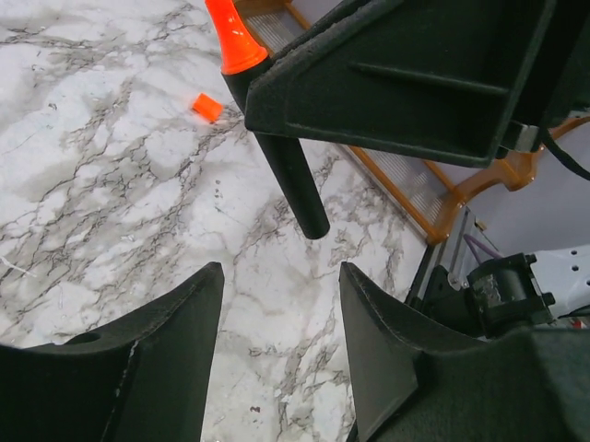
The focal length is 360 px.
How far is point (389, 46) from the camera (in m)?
0.108
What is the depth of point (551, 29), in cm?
10.8
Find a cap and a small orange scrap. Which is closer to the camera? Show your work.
Cap: at (242, 54), depth ≈ 11.2 cm
Small orange scrap: at (206, 106), depth ≈ 43.2 cm
Comparison: 11.2 < 43.2
Answer: cap
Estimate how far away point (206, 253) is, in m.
0.351
